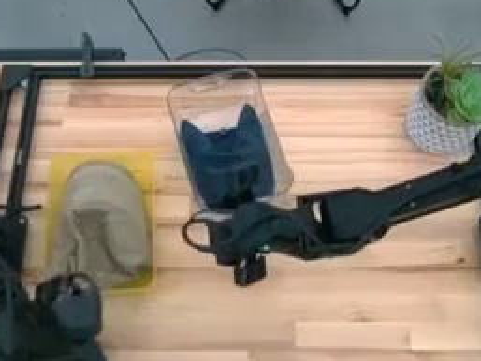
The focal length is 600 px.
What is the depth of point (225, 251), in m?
0.802
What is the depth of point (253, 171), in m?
0.846
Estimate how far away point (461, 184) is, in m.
0.682
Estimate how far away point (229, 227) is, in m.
0.798
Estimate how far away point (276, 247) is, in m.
0.738
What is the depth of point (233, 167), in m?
0.829
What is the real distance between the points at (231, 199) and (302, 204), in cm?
13.0
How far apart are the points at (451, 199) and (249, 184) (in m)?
0.281
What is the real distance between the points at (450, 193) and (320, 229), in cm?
17.7
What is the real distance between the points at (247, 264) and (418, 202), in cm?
27.4
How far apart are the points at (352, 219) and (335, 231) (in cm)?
2.5
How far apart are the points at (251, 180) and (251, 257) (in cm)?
11.7
